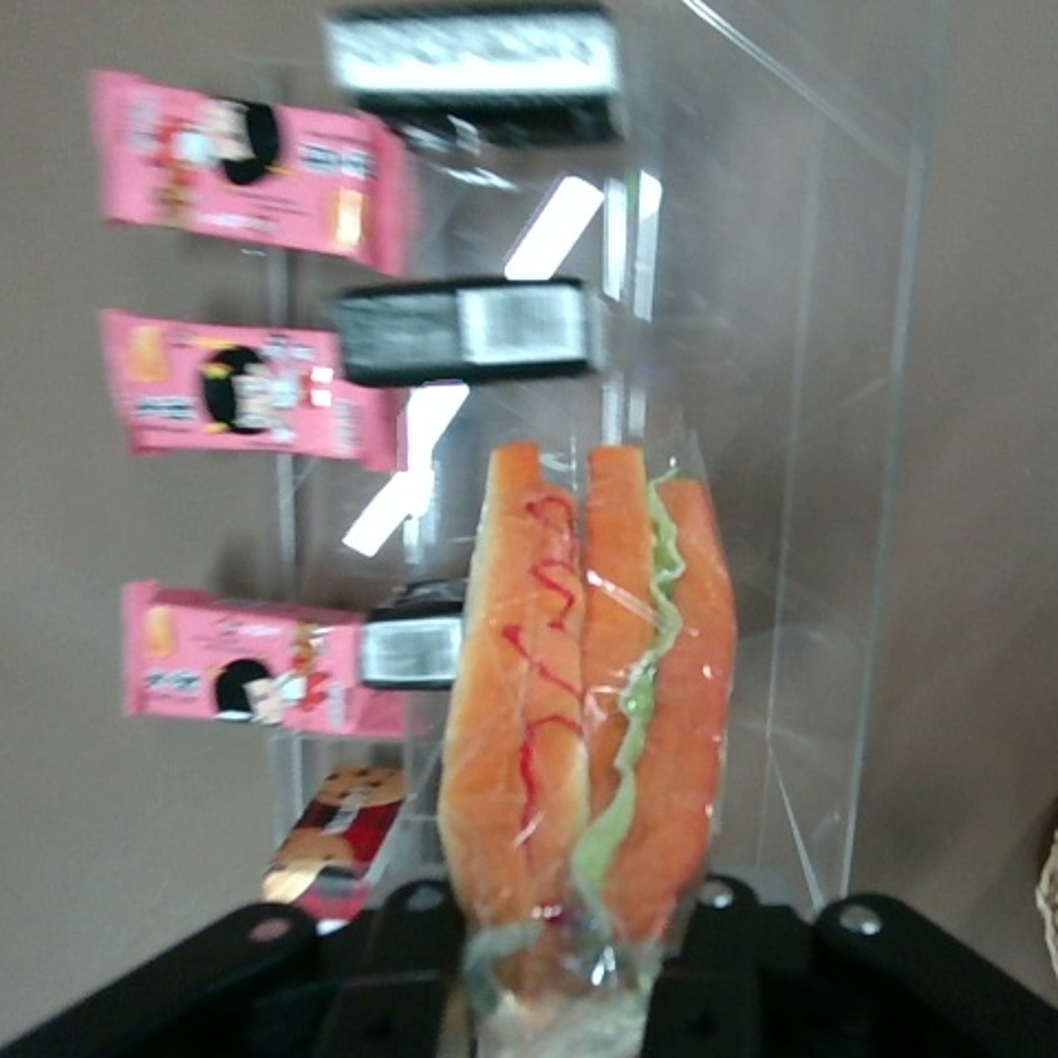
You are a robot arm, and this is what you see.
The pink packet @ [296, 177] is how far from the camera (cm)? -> 30.6 cm
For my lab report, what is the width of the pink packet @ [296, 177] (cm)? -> 4.9 cm
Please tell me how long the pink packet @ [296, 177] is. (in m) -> 0.115 m
